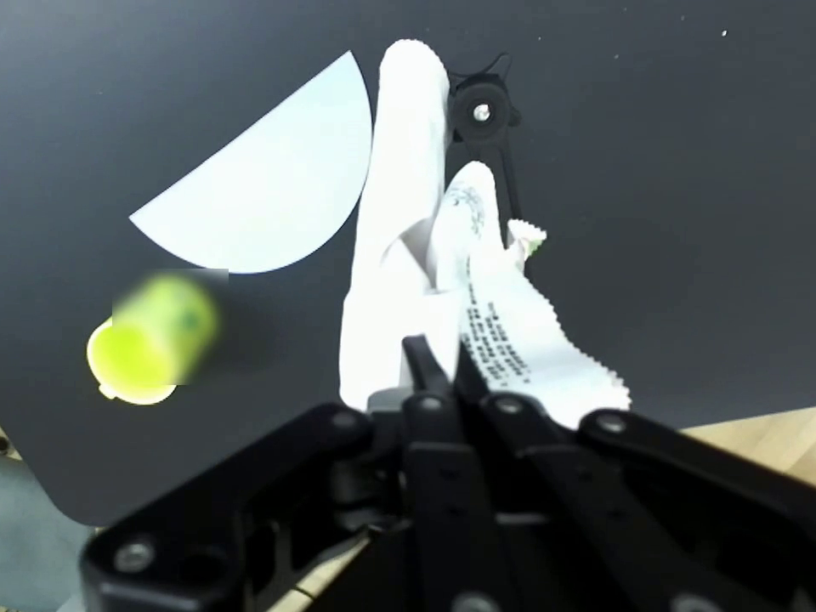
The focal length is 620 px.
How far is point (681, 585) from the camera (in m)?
0.073
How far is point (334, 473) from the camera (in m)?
0.116
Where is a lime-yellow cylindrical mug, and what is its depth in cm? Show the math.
Pixel: (148, 345)
Endpoints: (102, 392), (204, 289)
Apparent size = √((204 - 102)² + (392 - 289)²) = 145 px
Actual size ≈ 13.6 cm
Distance from the camera = focal length · actual size / apparent size = 620 · 13.6 / 145 = 58.2 cm
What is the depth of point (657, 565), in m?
0.076
